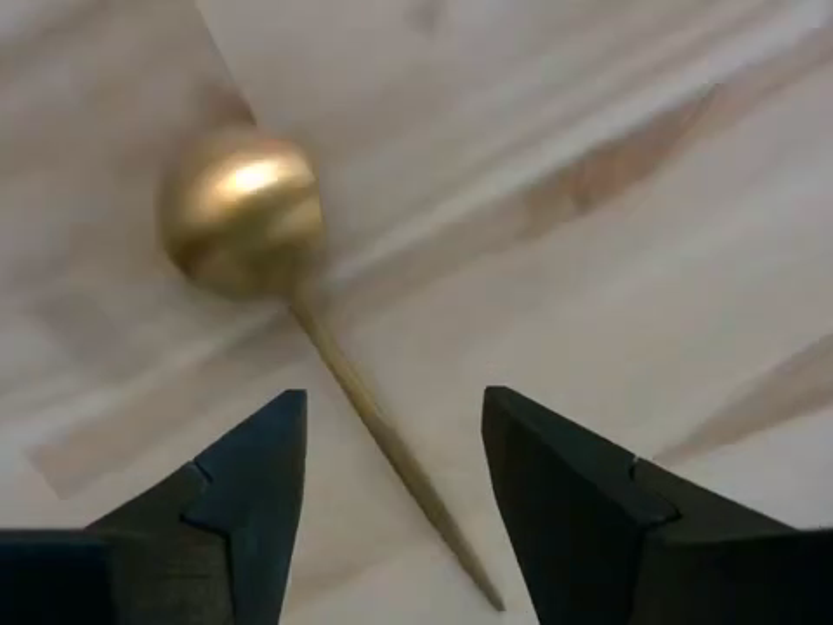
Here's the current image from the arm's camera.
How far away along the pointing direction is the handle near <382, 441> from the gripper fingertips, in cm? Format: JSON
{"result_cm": 5.5}
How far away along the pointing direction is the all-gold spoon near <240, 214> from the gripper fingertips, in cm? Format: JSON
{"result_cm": 4.8}
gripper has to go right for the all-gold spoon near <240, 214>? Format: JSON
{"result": false}
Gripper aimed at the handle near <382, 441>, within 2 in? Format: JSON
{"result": true}
